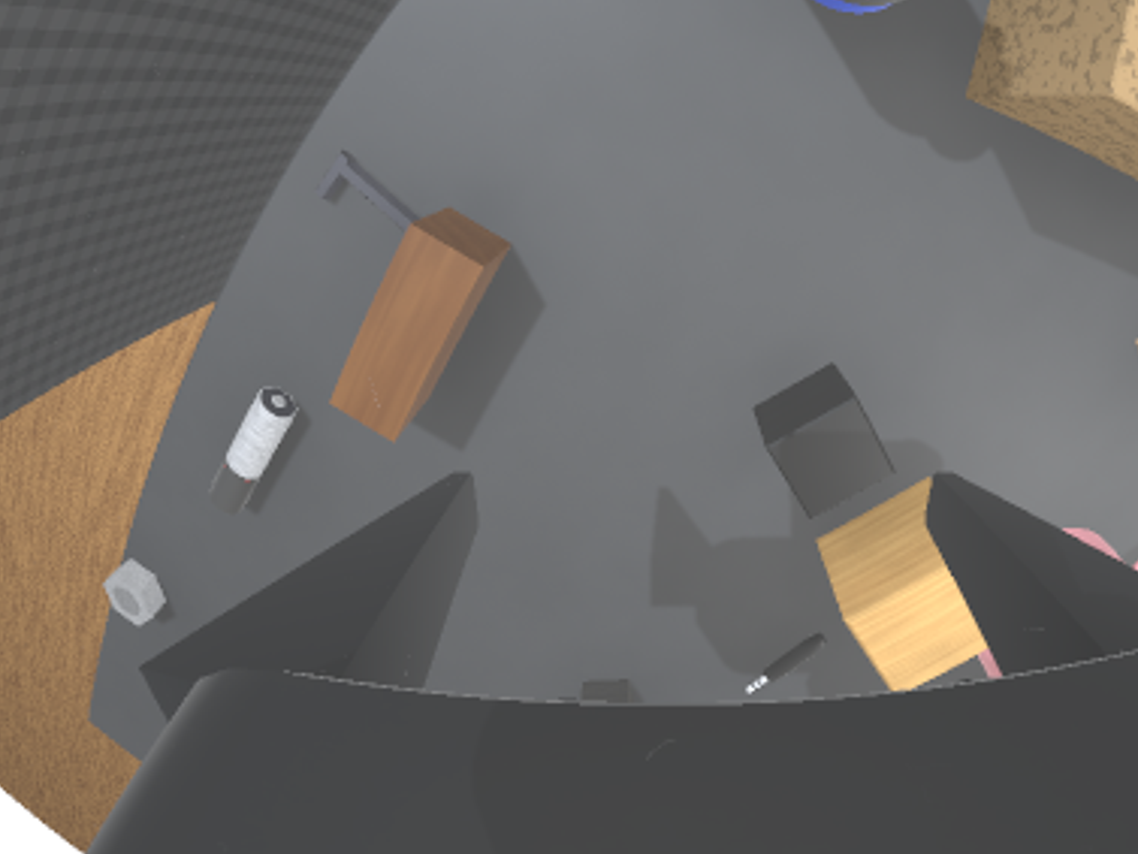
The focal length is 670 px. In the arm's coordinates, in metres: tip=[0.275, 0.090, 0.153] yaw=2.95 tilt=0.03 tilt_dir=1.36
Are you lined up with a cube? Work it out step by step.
Cube: pixel (822, 442)
Spot straight below the gripper: (684, 318)
Gap right in the picture ≈ 0.046 m
Gap up in the picture ≈ -0.033 m
Picture right, in the arm's axes = (cos(yaw), sin(yaw)) = (cos(2.95), sin(2.95)) = (-0.982, 0.190)
Picture up, in the arm's axes = (-sin(yaw), cos(yaw)) = (-0.190, -0.982)
Move = gap right · picture right + gap up · picture up = 0.046 · (-0.982, 0.190) + (-0.033) · (-0.190, -0.982) = (-0.039, 0.041) m
New position = tip + move = (0.275, 0.090) + (-0.039, 0.041) = (0.236, 0.131) m
Length of the move = √((-0.039)² + 0.041²) = 0.057 m
Lined up (within 0.02 m)? 0.057 ≥ 0.02, so no
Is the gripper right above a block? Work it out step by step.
Block: pixel (418, 318)
Spot straight below the gripper: (684, 318)
Gap right in the picture ≈ -0.085 m
Gap up in the picture ≈ 0.011 m
Picture right, in the arm's axes = (cos(yaw), sin(yaw)) = (cos(2.95), sin(2.95)) = (-0.982, 0.190)
Picture up, in the arm's axes = (-sin(yaw), cos(yaw)) = (-0.190, -0.982)
Move = gap right · picture right + gap up · picture up = -0.085 · (-0.982, 0.190) + 0.011 · (-0.190, -0.982) = (0.081, -0.027) m
New position = tip + move = (0.275, 0.090) + (0.081, -0.027) = (0.356, 0.063) m
Length of the move = √(0.081² + (-0.027)²) = 0.085 m
Lined up (within 0.02 m)? 0.085 ≥ 0.02, so no
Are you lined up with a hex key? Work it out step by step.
Hex key: pixel (366, 185)
Spot straight below the gripper: (684, 318)
Gap right in the picture ≈ -0.114 m
Gap up in the picture ≈ 0.051 m
Picture right, in the arm's axes = (cos(yaw), sin(yaw)) = (cos(2.95), sin(2.95)) = (-0.982, 0.190)
Picture up, in the arm's axes = (-sin(yaw), cos(yaw)) = (-0.190, -0.982)
Move = gap right · picture right + gap up · picture up = -0.114 · (-0.982, 0.190) + 0.051 · (-0.190, -0.982) = (0.102, -0.072) m
New position = tip + move = (0.275, 0.090) + (0.102, -0.072) = (0.377, 0.018) m
Length of the move = √(0.102² + (-0.072)²) = 0.125 m
Lined up (within 0.02 m)? 0.125 ≥ 0.02, so no
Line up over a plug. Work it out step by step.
Plug: pixel (789, 659)
Spot straight below the gripper: (684, 318)
Gap right in the picture ≈ 0.054 m
Gap up in the picture ≈ -0.163 m
Picture right, in the arm's axes = (cos(yaw), sin(yaw)) = (cos(2.95), sin(2.95)) = (-0.982, 0.190)
Picture up, in the arm's axes = (-sin(yaw), cos(yaw)) = (-0.190, -0.982)
Move = gap right · picture right + gap up · picture up = 0.054 · (-0.982, 0.190) + (-0.163) · (-0.190, -0.982) = (-0.022, 0.170) m
New position = tip + move = (0.275, 0.090) + (-0.022, 0.170) = (0.253, 0.260) m
Length of the move = √((-0.022)² + 0.170²) = 0.171 m
Lined up already (within 0.02 m)? 0.171 ≥ 0.02, so no
